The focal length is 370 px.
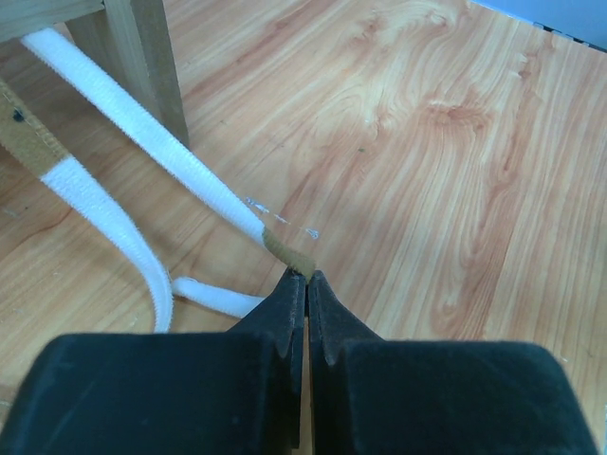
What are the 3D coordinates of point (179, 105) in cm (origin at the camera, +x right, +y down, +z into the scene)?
(-6.0, -5.8, 17.2)

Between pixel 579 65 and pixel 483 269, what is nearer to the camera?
pixel 483 269

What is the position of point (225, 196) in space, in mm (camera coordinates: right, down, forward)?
(-29, -12, 128)

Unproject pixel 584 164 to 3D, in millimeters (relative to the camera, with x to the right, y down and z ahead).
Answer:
(174, -42, 231)

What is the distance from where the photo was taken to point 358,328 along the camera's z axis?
87 millimetres

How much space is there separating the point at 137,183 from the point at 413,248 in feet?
0.46

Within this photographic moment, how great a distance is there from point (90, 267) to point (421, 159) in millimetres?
180

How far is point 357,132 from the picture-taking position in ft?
0.73

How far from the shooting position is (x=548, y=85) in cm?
27.2

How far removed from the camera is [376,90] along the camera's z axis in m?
0.25

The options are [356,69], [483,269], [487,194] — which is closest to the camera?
[483,269]

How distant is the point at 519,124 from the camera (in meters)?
0.24

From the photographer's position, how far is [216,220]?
18.0 cm

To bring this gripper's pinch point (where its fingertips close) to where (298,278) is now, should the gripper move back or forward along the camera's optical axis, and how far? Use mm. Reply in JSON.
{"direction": "back", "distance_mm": 21}

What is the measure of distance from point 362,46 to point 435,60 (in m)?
0.06

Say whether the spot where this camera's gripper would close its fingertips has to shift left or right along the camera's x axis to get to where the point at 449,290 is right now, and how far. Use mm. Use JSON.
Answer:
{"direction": "right", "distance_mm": 66}

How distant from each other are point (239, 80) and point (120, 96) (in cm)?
12.6

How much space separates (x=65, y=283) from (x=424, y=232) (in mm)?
166

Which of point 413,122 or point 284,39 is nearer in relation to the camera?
point 413,122

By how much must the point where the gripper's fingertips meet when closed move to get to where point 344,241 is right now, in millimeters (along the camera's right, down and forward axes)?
(18, -13, 32)

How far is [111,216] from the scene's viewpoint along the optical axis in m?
0.13

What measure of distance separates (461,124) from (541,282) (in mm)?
111

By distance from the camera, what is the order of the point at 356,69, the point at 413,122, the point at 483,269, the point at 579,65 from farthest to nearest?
the point at 579,65
the point at 356,69
the point at 413,122
the point at 483,269

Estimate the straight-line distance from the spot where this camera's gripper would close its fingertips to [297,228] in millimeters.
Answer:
38

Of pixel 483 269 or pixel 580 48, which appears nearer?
pixel 483 269

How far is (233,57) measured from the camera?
248 mm

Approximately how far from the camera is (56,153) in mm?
113
